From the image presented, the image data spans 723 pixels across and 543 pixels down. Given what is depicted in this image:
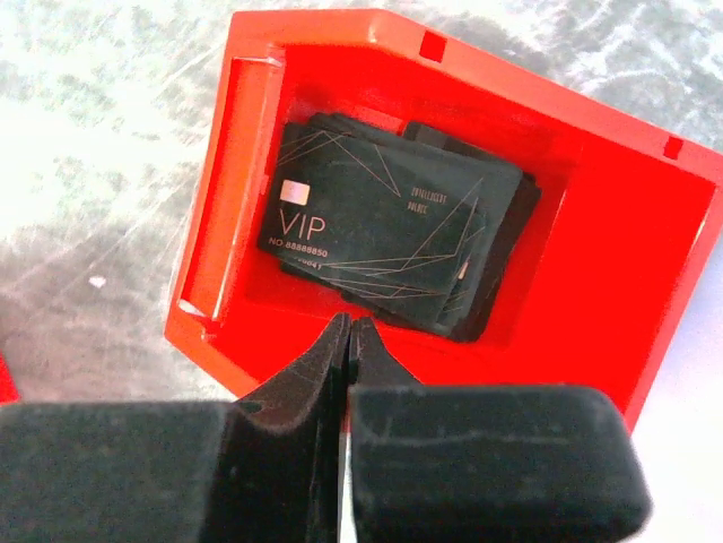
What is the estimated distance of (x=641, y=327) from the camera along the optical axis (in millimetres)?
171

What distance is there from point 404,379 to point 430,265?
102 millimetres

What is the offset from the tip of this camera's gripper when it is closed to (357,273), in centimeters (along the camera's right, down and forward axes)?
(-0.2, -1.5, 3.3)

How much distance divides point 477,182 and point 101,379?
18.5 centimetres

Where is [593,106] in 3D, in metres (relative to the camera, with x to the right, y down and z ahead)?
(0.066, -0.048, 0.130)

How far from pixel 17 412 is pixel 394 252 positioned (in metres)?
0.15

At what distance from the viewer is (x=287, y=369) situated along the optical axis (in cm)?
9.9

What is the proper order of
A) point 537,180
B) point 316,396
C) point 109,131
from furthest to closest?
point 537,180 → point 109,131 → point 316,396

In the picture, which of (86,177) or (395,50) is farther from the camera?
(86,177)

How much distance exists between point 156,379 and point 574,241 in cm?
20.2

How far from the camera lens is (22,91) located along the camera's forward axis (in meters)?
0.16

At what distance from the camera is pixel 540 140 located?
185 mm

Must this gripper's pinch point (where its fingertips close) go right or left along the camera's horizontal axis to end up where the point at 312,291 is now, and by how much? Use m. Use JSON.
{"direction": "left", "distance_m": 0.022}

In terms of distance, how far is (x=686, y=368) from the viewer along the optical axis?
0.871 ft

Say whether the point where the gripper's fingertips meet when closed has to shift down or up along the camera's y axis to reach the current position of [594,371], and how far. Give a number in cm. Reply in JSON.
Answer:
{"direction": "down", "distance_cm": 2.6}

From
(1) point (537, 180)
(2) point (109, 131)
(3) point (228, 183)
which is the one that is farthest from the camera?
(1) point (537, 180)

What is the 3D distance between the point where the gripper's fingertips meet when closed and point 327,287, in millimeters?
47

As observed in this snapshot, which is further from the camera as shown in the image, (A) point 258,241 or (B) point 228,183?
(A) point 258,241

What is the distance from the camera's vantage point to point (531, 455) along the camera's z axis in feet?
0.10

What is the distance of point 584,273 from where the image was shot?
0.20 m

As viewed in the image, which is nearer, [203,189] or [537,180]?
[203,189]

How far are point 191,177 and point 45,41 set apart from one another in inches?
2.66

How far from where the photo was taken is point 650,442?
26.7cm

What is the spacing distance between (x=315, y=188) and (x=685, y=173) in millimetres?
131

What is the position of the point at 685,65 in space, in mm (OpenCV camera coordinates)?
(164, -106, 229)

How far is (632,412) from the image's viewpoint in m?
0.17

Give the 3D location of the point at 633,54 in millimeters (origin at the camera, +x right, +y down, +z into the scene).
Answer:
(132, -107, 220)
